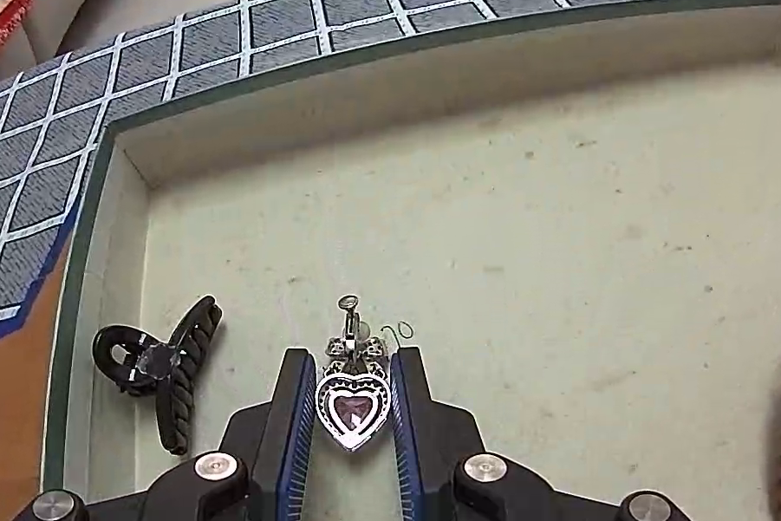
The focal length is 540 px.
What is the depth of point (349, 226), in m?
0.165
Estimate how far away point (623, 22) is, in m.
0.167
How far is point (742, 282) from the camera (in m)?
0.127
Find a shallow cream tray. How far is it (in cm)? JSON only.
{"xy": [587, 211], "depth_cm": 15.2}
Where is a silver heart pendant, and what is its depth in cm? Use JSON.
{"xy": [350, 403], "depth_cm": 12.4}
